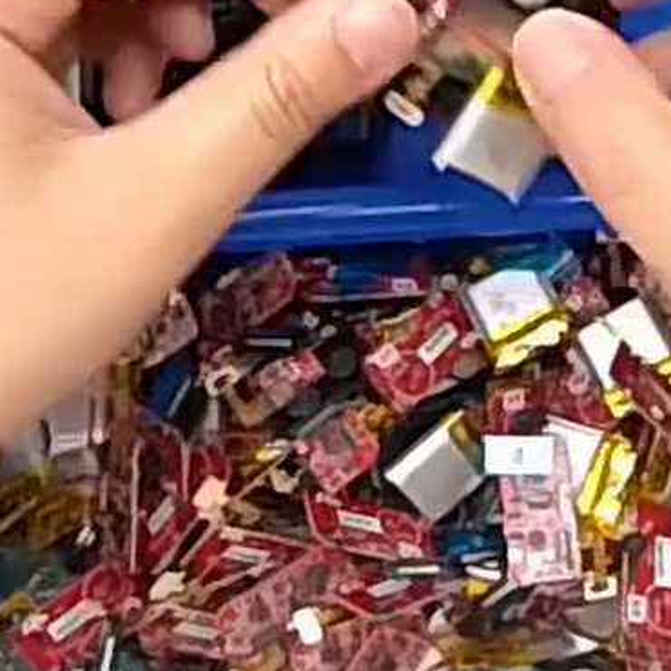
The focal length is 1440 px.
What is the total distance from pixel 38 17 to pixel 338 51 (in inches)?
1.85

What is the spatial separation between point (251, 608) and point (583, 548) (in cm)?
6.8

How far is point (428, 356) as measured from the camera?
310mm

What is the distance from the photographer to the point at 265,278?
0.997 feet

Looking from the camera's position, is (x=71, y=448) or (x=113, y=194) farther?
(x=71, y=448)

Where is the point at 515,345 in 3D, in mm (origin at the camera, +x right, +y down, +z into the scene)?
(38, 2, 304)

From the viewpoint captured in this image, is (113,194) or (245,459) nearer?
(113,194)

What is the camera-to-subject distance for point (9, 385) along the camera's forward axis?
0.23 metres

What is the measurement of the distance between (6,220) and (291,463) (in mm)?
101

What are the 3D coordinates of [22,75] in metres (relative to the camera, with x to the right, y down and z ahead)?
(-0.048, -0.040, 0.220)

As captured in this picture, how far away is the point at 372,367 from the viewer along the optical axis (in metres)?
0.30

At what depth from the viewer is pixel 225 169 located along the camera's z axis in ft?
0.74

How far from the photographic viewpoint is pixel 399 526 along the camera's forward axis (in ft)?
0.99

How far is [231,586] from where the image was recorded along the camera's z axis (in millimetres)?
292

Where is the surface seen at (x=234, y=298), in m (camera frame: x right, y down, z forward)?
(-0.021, -0.008, 0.307)

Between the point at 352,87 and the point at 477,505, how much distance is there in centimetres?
11.2

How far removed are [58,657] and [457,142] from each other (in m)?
0.14

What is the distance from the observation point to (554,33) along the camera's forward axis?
0.22m

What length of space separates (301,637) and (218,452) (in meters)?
0.04

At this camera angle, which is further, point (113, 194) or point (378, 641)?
point (378, 641)

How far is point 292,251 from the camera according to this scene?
0.997 feet
